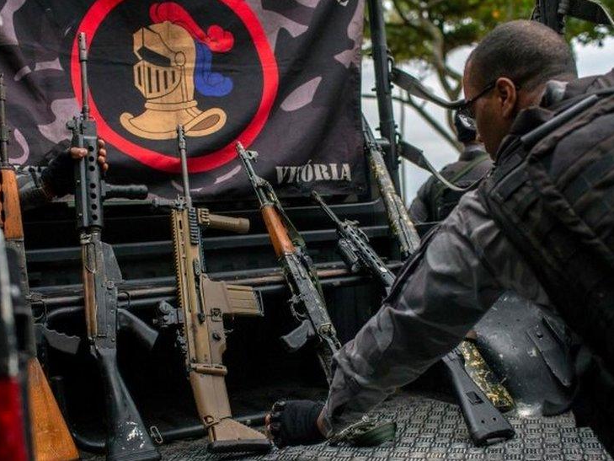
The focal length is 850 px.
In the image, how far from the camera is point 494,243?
63.9 inches

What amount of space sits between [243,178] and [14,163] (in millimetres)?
954

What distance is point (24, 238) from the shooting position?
3241mm

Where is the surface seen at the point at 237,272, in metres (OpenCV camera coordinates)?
(-0.28, 0.17, 3.52)

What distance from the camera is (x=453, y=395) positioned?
9.94 feet

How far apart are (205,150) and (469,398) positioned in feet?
5.29

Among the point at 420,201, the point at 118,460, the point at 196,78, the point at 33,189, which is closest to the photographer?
the point at 118,460

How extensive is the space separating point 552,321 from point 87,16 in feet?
7.23

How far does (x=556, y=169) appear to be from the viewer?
1.48 meters

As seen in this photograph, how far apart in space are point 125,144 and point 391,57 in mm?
1419

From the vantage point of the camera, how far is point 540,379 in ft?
9.84

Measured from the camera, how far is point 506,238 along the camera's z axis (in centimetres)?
160

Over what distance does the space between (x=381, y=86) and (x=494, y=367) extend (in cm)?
159

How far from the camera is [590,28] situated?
10.7 m

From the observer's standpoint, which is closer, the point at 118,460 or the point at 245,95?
the point at 118,460

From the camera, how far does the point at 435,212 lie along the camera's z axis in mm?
4765

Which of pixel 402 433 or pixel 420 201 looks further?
pixel 420 201

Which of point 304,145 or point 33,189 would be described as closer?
point 33,189

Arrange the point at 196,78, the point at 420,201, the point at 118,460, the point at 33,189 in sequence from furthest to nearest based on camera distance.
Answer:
the point at 420,201 > the point at 196,78 > the point at 33,189 > the point at 118,460

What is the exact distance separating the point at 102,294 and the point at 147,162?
2.46 feet

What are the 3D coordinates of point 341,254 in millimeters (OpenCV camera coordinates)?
(144, 98, 3549)

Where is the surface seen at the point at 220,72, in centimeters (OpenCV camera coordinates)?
(-38, -70, 378)

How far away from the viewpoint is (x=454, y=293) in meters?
1.73
